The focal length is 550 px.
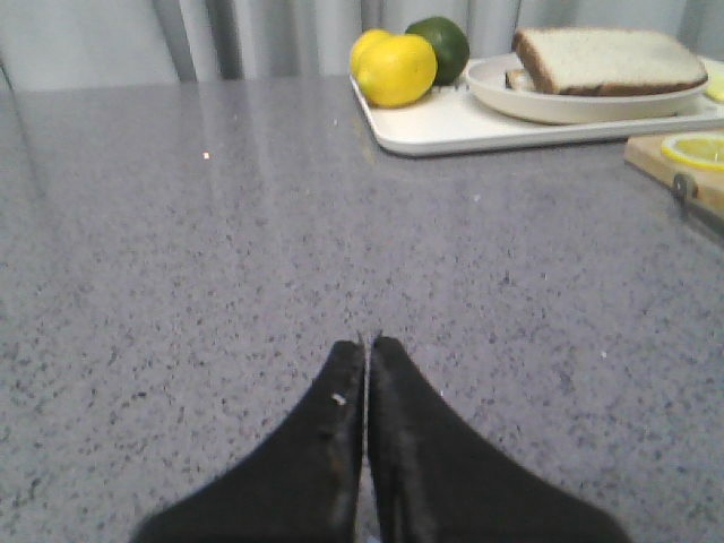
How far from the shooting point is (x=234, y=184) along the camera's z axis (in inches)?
14.81

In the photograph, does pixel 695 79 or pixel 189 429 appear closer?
pixel 189 429

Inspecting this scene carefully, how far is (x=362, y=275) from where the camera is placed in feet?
0.878

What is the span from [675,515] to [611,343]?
2.90 inches

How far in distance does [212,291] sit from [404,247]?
99 mm

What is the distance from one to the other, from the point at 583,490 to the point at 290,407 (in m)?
0.095

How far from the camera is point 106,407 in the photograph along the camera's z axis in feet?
0.651

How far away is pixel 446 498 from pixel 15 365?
216 mm

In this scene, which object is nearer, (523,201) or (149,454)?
(149,454)

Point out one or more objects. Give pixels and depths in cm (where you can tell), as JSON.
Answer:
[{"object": "sandwich", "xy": [605, 58], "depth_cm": 44.7}, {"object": "tray", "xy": [454, 129]}]

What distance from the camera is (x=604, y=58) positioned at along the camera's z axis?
44.7cm

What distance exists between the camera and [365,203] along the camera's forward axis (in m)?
0.340

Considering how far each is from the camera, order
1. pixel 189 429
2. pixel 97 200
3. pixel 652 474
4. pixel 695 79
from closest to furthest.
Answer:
1. pixel 652 474
2. pixel 189 429
3. pixel 97 200
4. pixel 695 79

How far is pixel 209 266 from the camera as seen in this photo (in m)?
0.282

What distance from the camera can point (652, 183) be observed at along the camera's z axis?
345mm

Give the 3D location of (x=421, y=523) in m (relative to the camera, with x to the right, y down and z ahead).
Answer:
(0.006, 0.030, 0.061)

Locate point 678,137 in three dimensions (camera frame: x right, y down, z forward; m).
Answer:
(0.202, -0.070, 0.359)

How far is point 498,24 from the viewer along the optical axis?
0.677 metres
